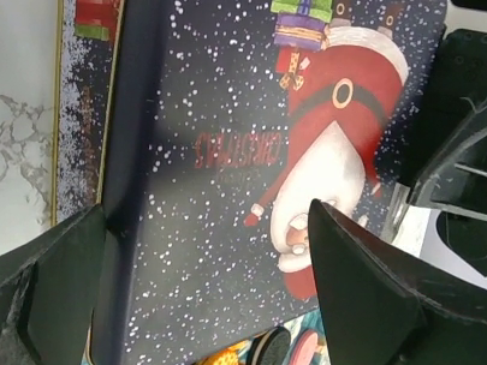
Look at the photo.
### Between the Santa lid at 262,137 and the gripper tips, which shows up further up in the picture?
In the picture, the Santa lid at 262,137 appears further up.

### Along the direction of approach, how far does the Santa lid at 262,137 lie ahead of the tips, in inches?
It's 1.2 inches.

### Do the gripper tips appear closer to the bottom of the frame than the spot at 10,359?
No.

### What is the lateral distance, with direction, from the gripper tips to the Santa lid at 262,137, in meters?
Probably 0.021 meters right.

